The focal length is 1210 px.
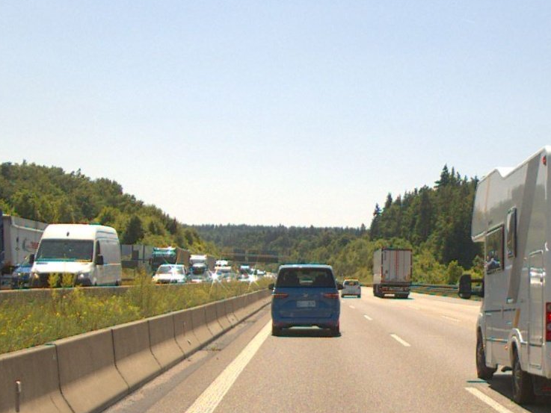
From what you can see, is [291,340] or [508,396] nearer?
[508,396]

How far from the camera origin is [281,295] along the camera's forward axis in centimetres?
3131

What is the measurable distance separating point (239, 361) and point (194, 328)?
4968mm

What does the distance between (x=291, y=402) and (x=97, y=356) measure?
2396 millimetres

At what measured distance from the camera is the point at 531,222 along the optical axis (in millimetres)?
14375

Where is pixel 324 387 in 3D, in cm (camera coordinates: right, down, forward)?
(67, 238, 1661)

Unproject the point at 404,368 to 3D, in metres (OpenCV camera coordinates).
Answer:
(2.17, 2.60, 20.18)

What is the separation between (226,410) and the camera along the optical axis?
536 inches

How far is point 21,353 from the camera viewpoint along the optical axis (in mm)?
10917

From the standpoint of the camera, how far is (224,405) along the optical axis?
46.2 feet

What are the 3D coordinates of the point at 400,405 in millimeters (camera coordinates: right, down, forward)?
(1499, 2269, 14338)

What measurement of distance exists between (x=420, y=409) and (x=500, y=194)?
13.3ft

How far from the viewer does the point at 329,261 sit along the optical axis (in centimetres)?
3194

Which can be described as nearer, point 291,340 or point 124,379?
point 124,379

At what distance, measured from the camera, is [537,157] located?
14072mm

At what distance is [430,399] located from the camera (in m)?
15.0

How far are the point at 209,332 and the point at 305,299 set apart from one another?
3.31 metres

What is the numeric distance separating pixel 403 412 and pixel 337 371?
5830 millimetres

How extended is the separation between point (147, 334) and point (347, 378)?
3275 mm

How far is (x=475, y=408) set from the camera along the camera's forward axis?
45.7ft
